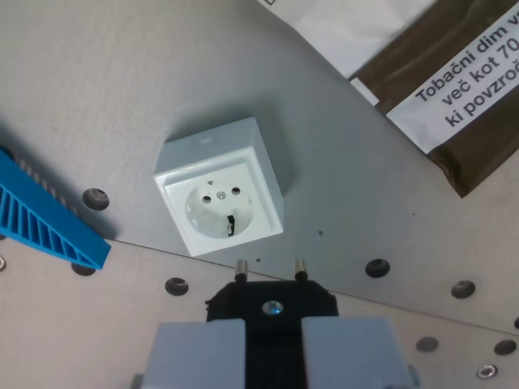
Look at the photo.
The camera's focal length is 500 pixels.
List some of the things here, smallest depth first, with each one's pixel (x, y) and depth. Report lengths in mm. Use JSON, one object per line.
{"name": "brown tobacco pouch", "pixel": [449, 82], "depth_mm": 289}
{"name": "white power socket", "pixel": [219, 186], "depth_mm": 295}

